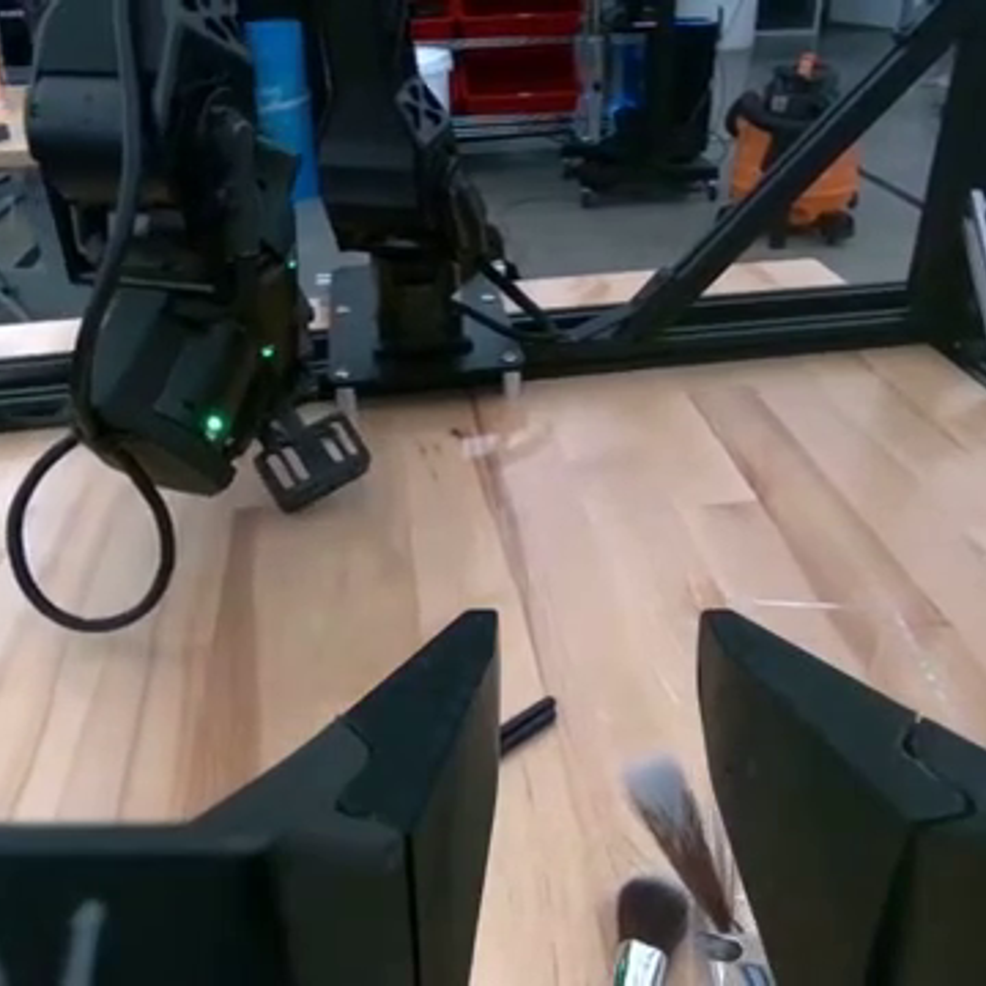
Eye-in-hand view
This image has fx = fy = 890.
[INFO] gripper lateral delta to the brush seen at 653,902: Right 3.0 centimetres
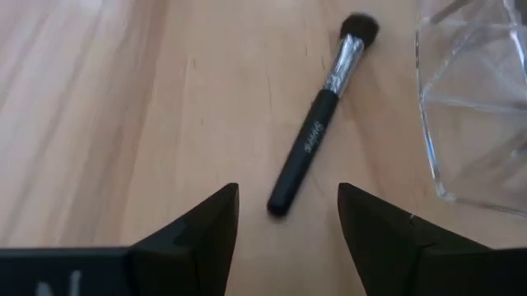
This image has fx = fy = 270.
[INFO] gripper lateral delta to the black handle: Right 1.0 centimetres
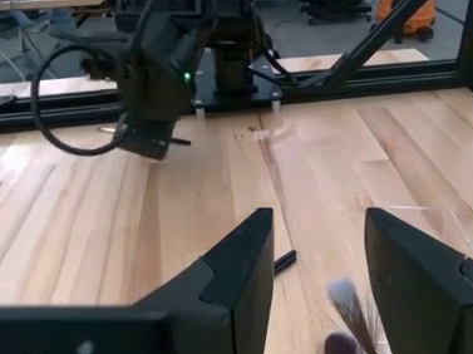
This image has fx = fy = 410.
[INFO] gripper lateral delta to the brush seen at 340,343: Right 2.8 centimetres
